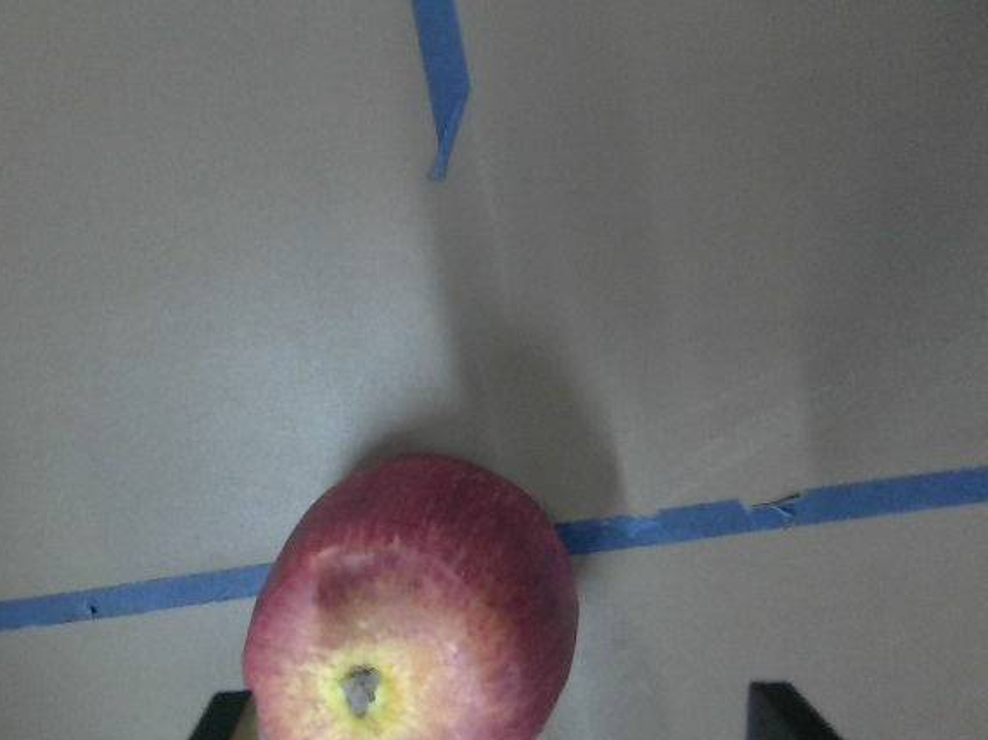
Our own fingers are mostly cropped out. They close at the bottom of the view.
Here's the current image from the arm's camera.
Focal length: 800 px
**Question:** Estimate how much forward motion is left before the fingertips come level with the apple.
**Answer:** 6 millimetres more.

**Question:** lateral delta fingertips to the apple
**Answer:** Close to 17 millimetres left.

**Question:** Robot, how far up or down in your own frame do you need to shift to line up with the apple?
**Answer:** 12 millimetres up.

